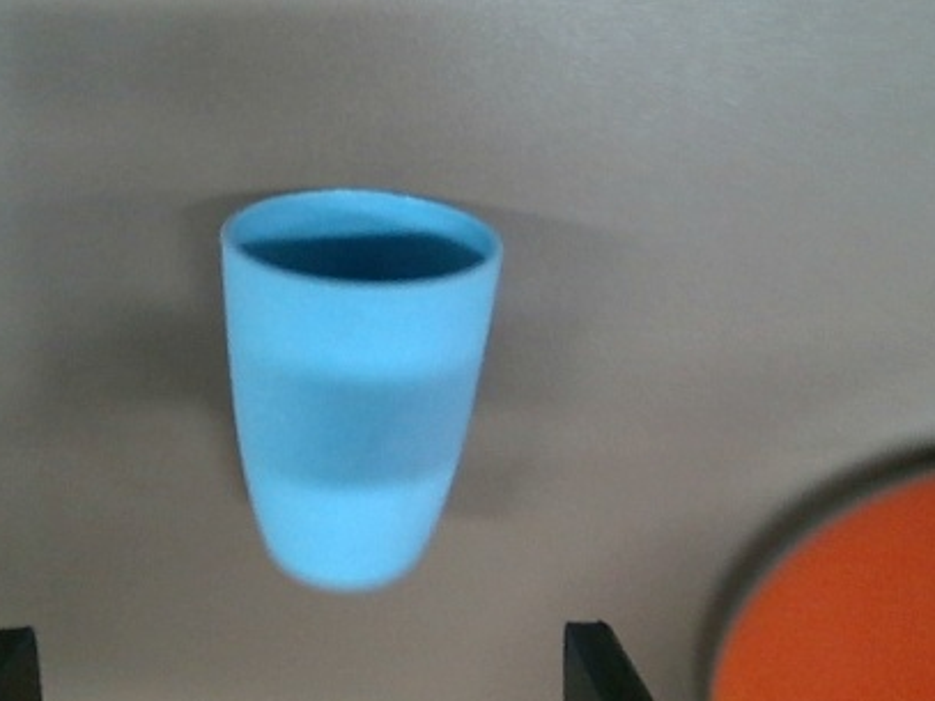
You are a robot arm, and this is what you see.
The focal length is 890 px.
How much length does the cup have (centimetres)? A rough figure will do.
12 centimeters
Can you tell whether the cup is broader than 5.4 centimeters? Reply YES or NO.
YES
